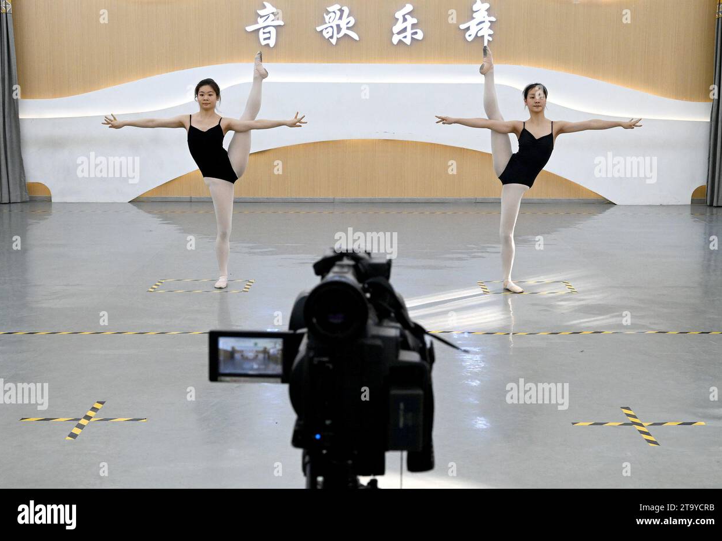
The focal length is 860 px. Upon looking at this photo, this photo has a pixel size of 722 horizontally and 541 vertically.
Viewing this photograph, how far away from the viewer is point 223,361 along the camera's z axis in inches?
75.2

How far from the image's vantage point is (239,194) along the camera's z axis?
12956 millimetres

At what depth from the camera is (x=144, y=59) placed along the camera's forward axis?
1263cm

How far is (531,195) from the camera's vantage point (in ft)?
42.7

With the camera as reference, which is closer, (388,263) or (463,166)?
(388,263)

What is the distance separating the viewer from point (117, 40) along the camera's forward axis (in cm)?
1261

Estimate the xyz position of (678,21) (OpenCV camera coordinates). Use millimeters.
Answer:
(4663, -3661, 12567)

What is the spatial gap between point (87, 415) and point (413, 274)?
12.6 ft

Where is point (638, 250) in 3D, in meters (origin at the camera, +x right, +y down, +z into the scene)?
(2.78, -0.20, 8.57)

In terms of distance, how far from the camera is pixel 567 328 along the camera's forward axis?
17.9 ft

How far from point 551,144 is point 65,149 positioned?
8554mm

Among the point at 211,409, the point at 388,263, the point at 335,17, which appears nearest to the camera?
the point at 388,263

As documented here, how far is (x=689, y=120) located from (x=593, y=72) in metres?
1.60

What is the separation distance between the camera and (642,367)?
4612 mm

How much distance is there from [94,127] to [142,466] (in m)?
10.2

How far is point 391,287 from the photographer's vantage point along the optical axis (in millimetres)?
1955

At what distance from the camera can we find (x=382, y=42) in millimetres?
12577

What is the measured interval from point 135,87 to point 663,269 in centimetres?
831

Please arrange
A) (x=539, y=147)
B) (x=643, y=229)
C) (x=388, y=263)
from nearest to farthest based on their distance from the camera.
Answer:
(x=388, y=263)
(x=539, y=147)
(x=643, y=229)

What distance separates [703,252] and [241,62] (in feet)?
23.6

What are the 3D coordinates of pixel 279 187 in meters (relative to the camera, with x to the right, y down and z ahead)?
(-1.23, -1.24, 12.89)

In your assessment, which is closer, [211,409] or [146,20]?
[211,409]

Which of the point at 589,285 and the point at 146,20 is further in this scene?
the point at 146,20
